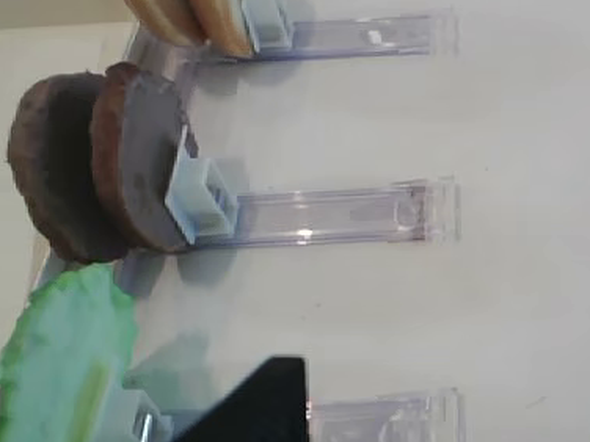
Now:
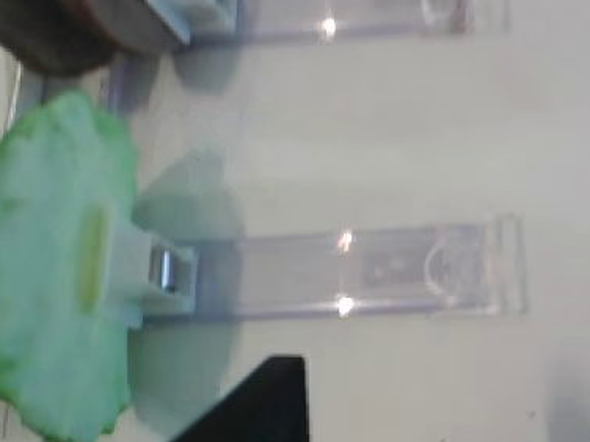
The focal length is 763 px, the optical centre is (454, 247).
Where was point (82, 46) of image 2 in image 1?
[104, 240]
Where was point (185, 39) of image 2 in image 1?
[191, 240]
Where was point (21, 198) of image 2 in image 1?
[47, 338]
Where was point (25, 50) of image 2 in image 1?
[61, 236]
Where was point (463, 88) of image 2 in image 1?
[421, 287]
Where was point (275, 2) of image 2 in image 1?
[269, 216]
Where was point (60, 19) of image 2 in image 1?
[92, 215]
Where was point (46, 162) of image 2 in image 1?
[70, 314]
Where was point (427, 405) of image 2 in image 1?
out of view
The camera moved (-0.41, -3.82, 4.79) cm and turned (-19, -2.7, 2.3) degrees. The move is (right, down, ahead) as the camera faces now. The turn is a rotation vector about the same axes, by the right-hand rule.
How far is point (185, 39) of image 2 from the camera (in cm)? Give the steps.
In image 1: (191, 240)
Lens distortion: small
With the camera's turn undone = (191, 240) rotated by (19, 2.7, -2.3) degrees = (212, -11)
Disparity in y = -11 - 39 = -50 px
Pixels from centre = -11 - 247 = -258 px
Depth = (focal length * move down - pixels from centre * move ahead) / disparity = (763 * (-3.82) - (-258) * 4.79) / (-50) = (-2914.66 - (-1235.82)) / (-50) = -1678.84 / (-50) = 33.6 cm
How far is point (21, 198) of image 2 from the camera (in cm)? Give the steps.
In image 1: (47, 338)
Lens distortion: small
With the camera's turn undone = (47, 338) rotated by (19, 2.7, -2.3) degrees = (86, 99)
Disparity in y = 99 - 198 = -99 px
Pixels from centre = 99 - 247 = -148 px
Depth = (focal length * move down - pixels from centre * move ahead) / disparity = (763 * (-3.82) - (-148) * 4.79) / (-99) = (-2914.66 - (-708.92)) / (-99) = -2205.74 / (-99) = 22.3 cm
